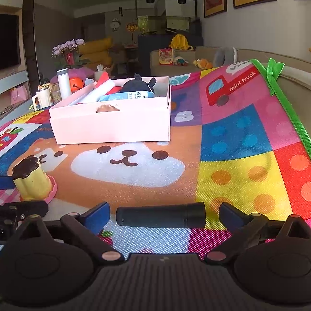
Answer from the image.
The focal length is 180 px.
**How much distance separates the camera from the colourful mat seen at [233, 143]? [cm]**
around 23.0 cm

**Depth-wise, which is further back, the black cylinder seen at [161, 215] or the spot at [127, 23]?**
the spot at [127, 23]

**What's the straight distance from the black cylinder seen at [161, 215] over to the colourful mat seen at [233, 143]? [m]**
around 0.150 m

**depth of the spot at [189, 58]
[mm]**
around 2178 mm

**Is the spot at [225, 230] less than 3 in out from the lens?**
no

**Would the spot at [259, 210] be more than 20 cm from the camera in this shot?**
no

